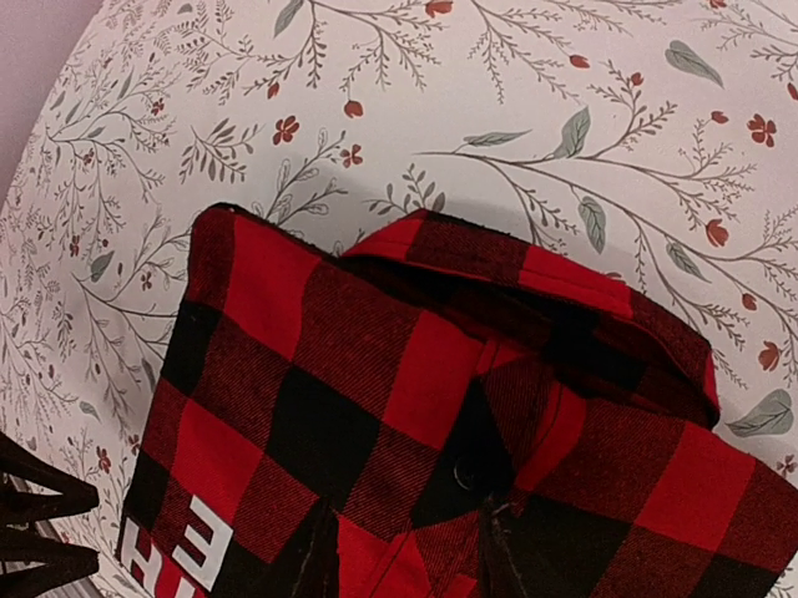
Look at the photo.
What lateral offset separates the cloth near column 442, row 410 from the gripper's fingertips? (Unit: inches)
right 0.4
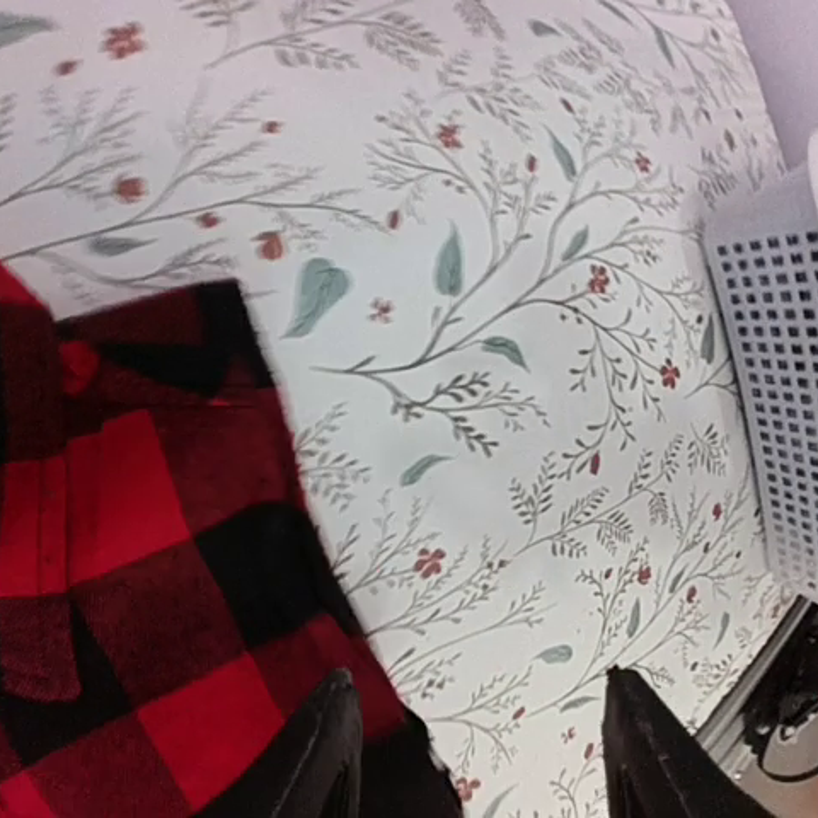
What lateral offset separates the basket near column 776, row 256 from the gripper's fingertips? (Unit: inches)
right 6.4
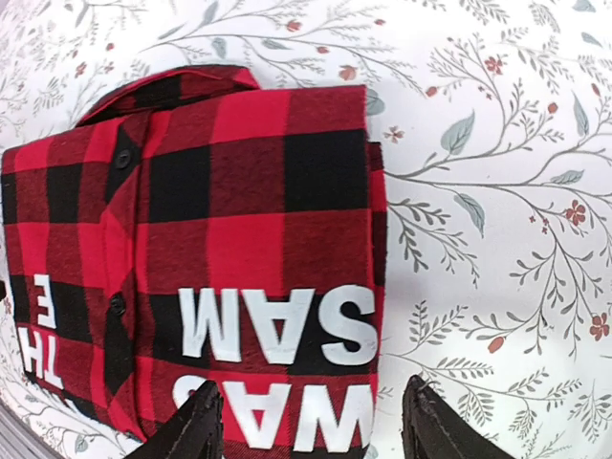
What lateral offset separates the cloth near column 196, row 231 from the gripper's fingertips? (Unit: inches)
left 2.2
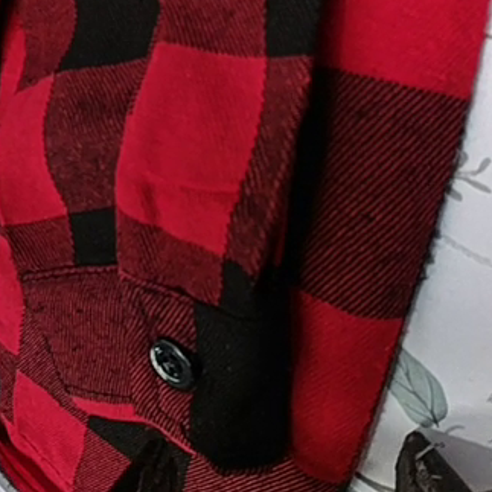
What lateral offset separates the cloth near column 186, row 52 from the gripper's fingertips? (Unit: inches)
left 0.7
